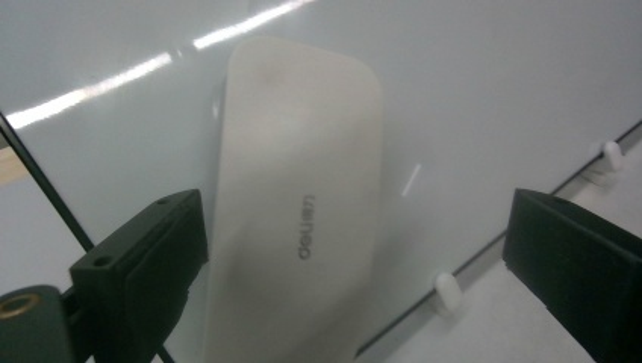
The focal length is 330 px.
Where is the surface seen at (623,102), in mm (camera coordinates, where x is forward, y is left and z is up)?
(243, -225, 59)

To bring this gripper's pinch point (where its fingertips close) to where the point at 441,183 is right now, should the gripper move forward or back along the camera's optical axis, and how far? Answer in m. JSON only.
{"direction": "forward", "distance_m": 0.064}

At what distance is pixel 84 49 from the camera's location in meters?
0.113

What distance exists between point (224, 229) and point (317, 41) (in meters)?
0.093

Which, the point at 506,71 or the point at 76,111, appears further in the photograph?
the point at 506,71

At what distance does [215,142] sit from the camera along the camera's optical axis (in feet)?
0.430

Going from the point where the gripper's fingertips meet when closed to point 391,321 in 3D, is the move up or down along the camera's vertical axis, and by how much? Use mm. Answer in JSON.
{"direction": "down", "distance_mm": 66}

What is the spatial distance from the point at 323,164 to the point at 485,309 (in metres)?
0.155

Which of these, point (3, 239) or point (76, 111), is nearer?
point (76, 111)

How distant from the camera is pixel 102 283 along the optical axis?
57 millimetres

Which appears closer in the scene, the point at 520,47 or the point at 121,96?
the point at 121,96

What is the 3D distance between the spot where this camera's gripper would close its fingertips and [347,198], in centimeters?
0.7

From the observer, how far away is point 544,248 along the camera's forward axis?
78 mm

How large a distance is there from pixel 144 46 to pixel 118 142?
0.121 feet

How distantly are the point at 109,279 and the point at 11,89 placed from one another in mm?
94

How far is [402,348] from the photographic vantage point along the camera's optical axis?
0.188 m

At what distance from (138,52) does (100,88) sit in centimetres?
1.9

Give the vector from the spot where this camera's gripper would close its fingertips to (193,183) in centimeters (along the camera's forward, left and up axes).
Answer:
(1.5, 6.0, 0.7)

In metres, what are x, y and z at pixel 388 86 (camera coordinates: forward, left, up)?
(0.159, -0.032, 0.046)

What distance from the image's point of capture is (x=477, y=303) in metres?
0.201

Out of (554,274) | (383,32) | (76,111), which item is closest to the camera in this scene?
(554,274)

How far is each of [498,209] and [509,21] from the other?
0.110m

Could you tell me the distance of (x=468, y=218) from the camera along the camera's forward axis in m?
0.188

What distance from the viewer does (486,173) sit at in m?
0.191

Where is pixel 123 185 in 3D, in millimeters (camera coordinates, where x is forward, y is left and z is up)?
(120, 73, -1)

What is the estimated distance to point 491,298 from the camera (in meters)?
0.202

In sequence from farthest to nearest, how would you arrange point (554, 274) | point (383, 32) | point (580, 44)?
point (580, 44)
point (383, 32)
point (554, 274)
